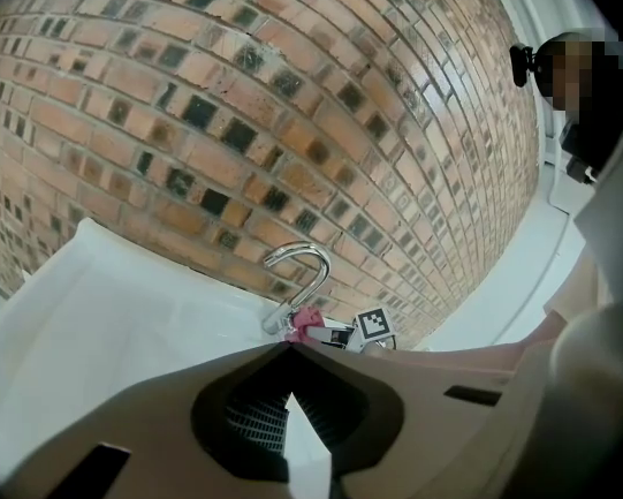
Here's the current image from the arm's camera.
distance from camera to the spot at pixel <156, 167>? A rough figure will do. 22 cm
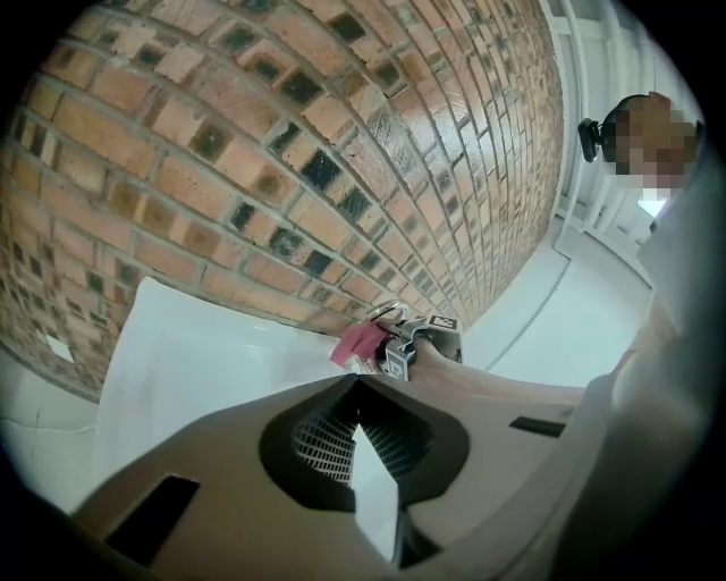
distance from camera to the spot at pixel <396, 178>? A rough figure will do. 27 cm
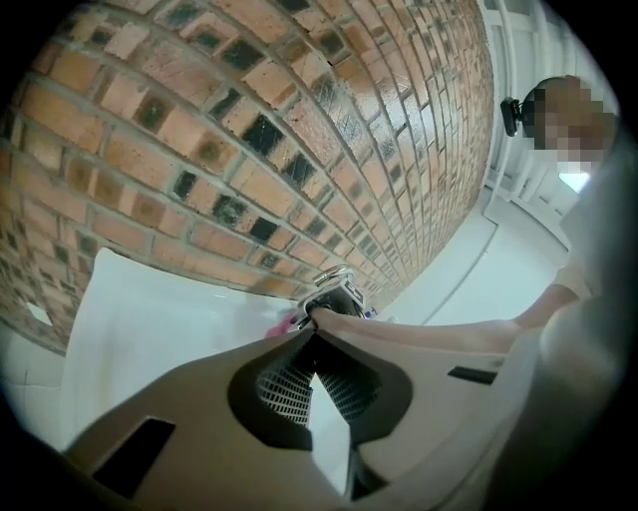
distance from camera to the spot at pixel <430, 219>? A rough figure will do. 65 cm
